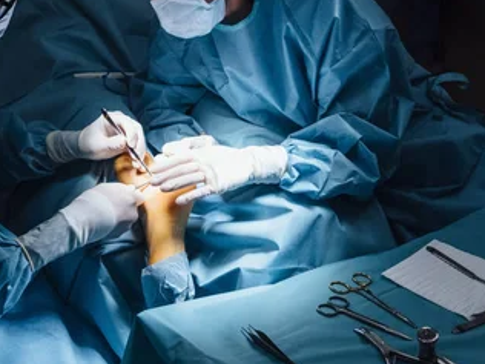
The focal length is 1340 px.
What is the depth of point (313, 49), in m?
2.35
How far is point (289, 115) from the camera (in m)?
2.44
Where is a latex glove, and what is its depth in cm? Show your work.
Position in the image: (215, 168)
Edge pixels: (152, 171), (287, 163)
Apparent span = sqrt((287 - 152)**2 + (171 - 163)**2) = 135 px
Physical span ~ 23.1 cm
Distance from the camera = focal length * physical span / apparent span = 1340 * 23.1 / 135 = 229.3 cm
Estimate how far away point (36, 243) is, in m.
2.14
